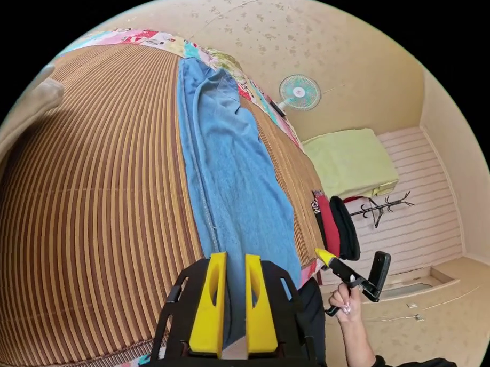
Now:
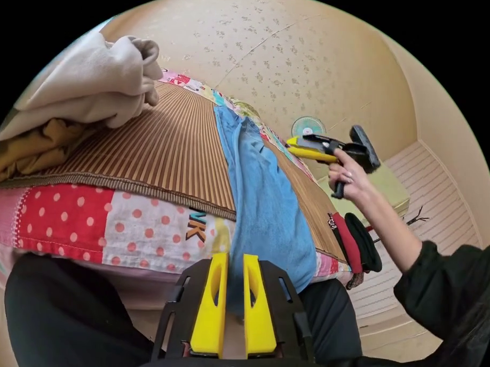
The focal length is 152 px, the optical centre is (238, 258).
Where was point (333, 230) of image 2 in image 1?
[316, 214]
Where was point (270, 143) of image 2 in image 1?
[252, 103]
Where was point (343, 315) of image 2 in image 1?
[313, 324]
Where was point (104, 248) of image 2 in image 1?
out of view
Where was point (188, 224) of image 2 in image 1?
out of view
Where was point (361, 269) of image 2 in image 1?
[339, 258]
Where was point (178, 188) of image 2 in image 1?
[107, 337]
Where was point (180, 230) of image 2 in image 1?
out of view
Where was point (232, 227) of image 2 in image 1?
hidden
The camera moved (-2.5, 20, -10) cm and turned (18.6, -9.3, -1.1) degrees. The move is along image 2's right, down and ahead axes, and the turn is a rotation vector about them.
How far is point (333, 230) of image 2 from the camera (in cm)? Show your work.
In image 1: (316, 214)
Lens distortion: too large to triangulate
Estimated depth ≈ 90.9 cm
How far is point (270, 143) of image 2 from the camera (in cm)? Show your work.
In image 1: (252, 103)
Lens distortion: too large to triangulate
Estimated depth ≈ 91.5 cm
